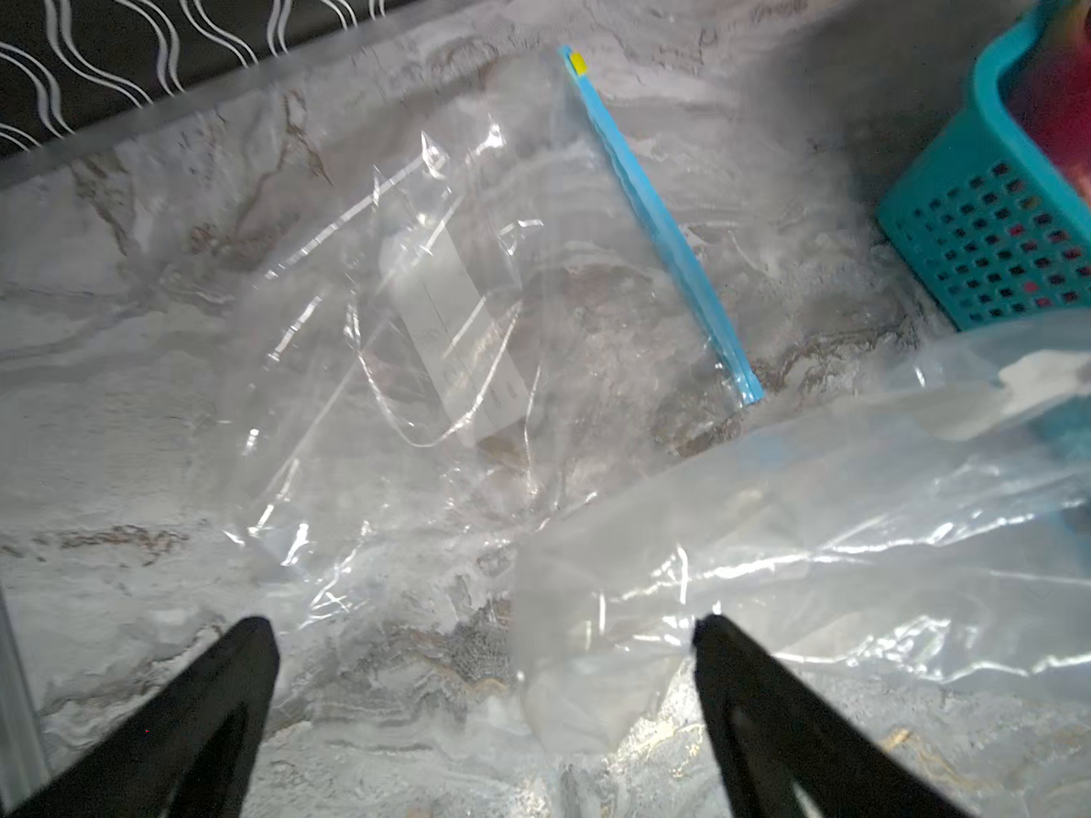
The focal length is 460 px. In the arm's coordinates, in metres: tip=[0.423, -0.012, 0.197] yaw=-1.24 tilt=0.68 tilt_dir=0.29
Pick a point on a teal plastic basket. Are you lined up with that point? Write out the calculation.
Teal plastic basket: at (1004, 243)
Where the gripper would land if lowered straight down: (479, 546)
Offset right in the picture: about 0.298 m
Offset up in the picture: about 0.159 m
Picture right, in the arm's axes = (cos(yaw), sin(yaw)) = (cos(-1.24), sin(-1.24)) = (0.325, -0.946)
Picture up, in the arm's axes = (-sin(yaw), cos(yaw)) = (0.946, 0.325)
Move = offset right * picture right + offset up * picture up = 0.298 * (0.325, -0.946) + 0.159 * (0.946, 0.325) = (0.247, -0.230) m
New position = tip + move = (0.423, -0.012) + (0.247, -0.230) = (0.670, -0.242) m
Distance to move = sqrt(0.247^2 + (-0.230)^2) = 0.338 m
Lined up (within 0.02 m)? 0.338 >= 0.02, so no
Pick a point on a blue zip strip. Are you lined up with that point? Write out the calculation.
Blue zip strip: at (650, 208)
Where the gripper would land if lowered straight down: (479, 546)
Offset right in the picture: about 0.116 m
Offset up in the picture: about 0.208 m
Picture right, in the arm's axes = (cos(yaw), sin(yaw)) = (cos(-1.24), sin(-1.24)) = (0.325, -0.946)
Picture up, in the arm's axes = (-sin(yaw), cos(yaw)) = (0.946, 0.325)
Move = offset right * picture right + offset up * picture up = 0.116 * (0.325, -0.946) + 0.208 * (0.946, 0.325) = (0.234, -0.042) m
New position = tip + move = (0.423, -0.012) + (0.234, -0.042) = (0.657, -0.054) m
Distance to move = sqrt(0.234^2 + (-0.042)^2) = 0.238 m
Lined up (within 0.02 m)? 0.238 >= 0.02, so no
